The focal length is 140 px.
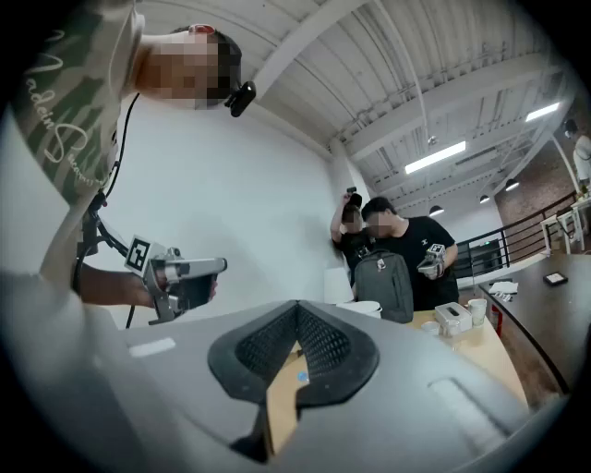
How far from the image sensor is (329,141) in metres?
1.941

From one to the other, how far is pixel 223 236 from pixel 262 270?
0.941 feet

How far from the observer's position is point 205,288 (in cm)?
22.7

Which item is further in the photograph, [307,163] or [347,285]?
[307,163]

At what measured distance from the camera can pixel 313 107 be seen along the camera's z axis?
1388mm

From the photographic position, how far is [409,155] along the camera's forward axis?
2.241 meters

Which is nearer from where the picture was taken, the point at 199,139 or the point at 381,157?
the point at 199,139

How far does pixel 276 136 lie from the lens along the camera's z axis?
1.248m

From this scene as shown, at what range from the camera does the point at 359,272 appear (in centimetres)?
77.8

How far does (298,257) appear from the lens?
3.235ft

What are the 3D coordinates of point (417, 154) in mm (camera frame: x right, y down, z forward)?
(2580, -1703, 2178)

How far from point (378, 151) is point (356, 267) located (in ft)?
8.336

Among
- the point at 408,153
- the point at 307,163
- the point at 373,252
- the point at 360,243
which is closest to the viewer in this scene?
the point at 373,252

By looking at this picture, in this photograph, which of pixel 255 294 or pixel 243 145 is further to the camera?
pixel 243 145

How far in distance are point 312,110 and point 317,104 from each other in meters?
0.094

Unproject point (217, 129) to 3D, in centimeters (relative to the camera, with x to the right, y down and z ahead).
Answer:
(-58.6, -76.8, 79.9)

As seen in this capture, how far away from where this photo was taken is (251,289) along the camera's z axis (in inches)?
27.43

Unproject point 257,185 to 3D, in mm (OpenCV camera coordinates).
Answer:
(-278, -341, 917)

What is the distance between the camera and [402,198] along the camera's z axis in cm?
408.8

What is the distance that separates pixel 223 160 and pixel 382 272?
118.6 cm

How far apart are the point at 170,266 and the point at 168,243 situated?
18.45 inches

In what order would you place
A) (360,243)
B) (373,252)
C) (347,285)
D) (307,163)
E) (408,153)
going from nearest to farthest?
(347,285), (373,252), (360,243), (307,163), (408,153)

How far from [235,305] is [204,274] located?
1.712 feet
